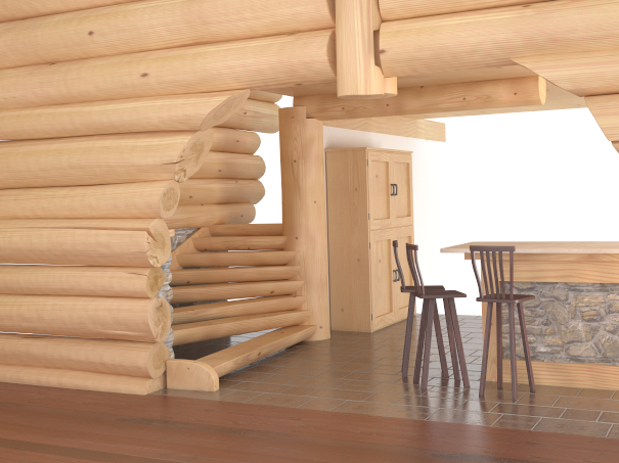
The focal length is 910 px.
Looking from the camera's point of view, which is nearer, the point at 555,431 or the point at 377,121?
the point at 555,431

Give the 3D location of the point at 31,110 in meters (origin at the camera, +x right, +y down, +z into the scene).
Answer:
(-2.79, -1.21, 8.89)

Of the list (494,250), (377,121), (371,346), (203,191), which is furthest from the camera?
(377,121)

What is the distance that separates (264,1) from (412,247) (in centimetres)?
259

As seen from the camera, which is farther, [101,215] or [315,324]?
[315,324]

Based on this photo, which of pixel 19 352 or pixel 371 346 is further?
pixel 371 346

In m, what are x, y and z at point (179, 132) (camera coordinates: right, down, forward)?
(-1.20, -0.92, 8.30)

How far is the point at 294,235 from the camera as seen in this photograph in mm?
11279

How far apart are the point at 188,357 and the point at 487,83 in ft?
15.0

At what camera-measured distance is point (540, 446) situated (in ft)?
21.4

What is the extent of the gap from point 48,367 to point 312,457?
12.2 ft

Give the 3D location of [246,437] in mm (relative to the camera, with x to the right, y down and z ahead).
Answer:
(-477, 1542, 6811)

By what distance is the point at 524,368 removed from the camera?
28.2 ft

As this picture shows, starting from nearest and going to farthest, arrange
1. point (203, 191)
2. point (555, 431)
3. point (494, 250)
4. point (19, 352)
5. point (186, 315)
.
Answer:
1. point (555, 431)
2. point (494, 250)
3. point (19, 352)
4. point (186, 315)
5. point (203, 191)

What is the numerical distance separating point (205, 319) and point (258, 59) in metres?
3.57

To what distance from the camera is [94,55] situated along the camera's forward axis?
8622mm

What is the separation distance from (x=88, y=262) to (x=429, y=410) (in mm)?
3481

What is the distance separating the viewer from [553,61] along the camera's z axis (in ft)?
22.2

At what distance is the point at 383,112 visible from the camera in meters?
10.9

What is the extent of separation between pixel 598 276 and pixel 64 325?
4978 millimetres

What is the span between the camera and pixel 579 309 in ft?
27.6

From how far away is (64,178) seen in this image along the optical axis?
347 inches

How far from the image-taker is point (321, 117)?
1121cm
